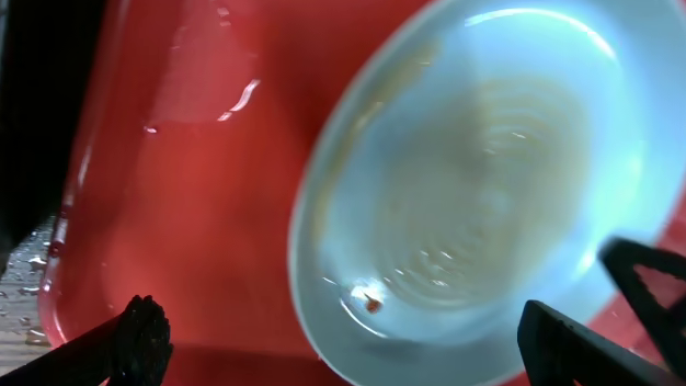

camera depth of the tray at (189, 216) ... 0.119 metres
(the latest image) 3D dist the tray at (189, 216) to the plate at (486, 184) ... 0.115 metres
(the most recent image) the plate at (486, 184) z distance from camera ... 0.148 metres
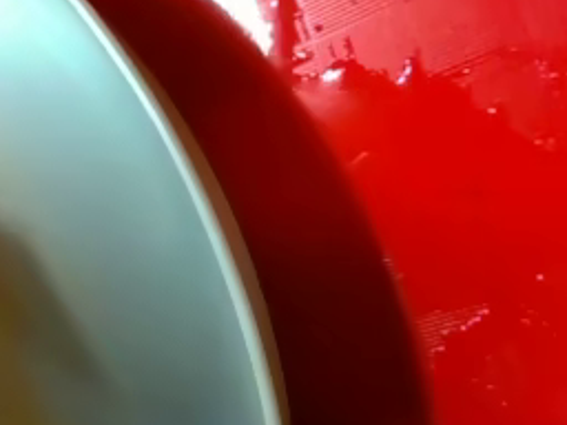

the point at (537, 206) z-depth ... 0.084 metres
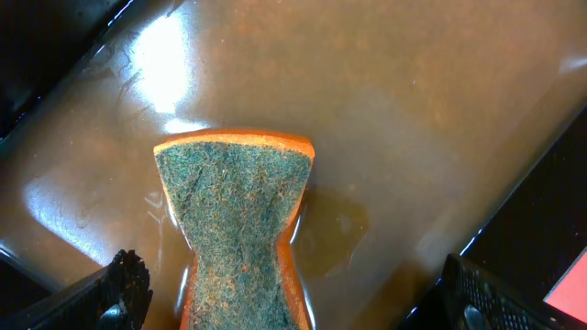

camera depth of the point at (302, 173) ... 0.103 metres
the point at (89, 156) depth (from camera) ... 0.115 metres
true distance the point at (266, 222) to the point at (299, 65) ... 0.066 metres
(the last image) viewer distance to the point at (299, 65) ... 0.124 metres
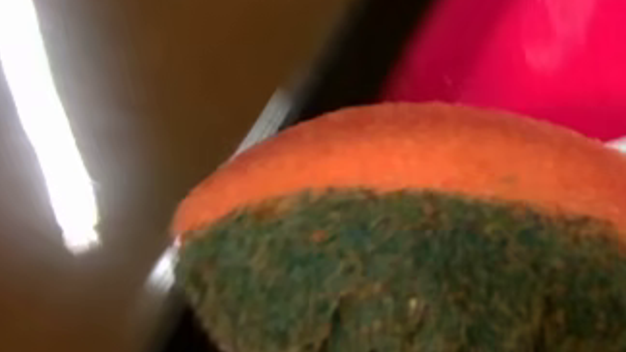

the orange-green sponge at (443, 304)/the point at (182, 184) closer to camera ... the orange-green sponge at (443, 304)
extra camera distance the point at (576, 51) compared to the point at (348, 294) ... 0.070 metres
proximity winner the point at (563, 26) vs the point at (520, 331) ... the point at (520, 331)
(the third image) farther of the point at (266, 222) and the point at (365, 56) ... the point at (365, 56)
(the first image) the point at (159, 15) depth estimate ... 0.092 metres
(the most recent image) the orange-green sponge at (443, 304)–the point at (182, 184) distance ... 0.079 metres
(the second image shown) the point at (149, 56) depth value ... 0.103 metres
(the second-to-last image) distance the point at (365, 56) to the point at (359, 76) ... 0.009 metres
